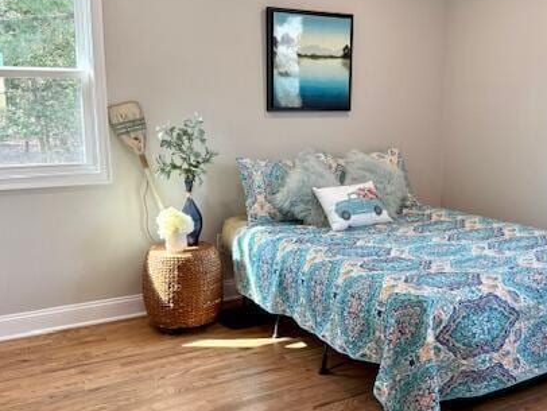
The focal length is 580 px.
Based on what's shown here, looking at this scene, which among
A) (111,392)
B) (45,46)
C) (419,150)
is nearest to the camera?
(111,392)

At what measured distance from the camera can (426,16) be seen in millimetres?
4396

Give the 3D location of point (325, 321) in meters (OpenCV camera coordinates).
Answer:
(0.24, 0.54, 2.72)

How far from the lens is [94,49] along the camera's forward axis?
345 centimetres

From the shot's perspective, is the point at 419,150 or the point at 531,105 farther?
the point at 419,150

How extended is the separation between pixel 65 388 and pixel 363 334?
1.44 m

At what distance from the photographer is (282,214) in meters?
3.62

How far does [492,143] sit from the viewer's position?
4143 mm

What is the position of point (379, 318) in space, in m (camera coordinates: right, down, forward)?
(0.43, 0.46, 2.35)

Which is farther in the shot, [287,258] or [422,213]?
[422,213]

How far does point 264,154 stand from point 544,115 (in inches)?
74.1

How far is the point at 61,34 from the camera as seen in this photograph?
11.3 feet

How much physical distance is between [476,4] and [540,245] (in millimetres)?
2145

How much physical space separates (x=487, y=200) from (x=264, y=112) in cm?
177

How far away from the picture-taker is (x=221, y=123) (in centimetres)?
385

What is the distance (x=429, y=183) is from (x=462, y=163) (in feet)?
1.09

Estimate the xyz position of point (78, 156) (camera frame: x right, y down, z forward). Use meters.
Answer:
(-1.15, -0.29, 3.58)

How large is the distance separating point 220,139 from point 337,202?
919mm

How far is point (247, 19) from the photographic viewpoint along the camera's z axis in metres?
3.82

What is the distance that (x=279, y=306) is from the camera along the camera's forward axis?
10.3 feet

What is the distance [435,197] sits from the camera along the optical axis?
184 inches

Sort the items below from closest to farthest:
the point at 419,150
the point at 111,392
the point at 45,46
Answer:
the point at 111,392, the point at 45,46, the point at 419,150
